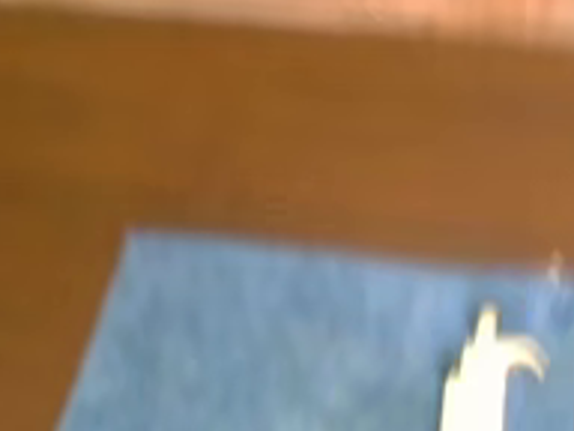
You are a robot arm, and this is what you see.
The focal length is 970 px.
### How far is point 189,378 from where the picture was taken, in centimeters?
Roughly 58.1 cm.

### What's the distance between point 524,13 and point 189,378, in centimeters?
They're about 32.5 cm apart.

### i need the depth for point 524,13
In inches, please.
Its depth is about 25.4 in.

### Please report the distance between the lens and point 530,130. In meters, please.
Around 0.625 m.

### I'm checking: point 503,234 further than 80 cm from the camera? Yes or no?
No

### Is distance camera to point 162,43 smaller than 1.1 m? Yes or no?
Yes

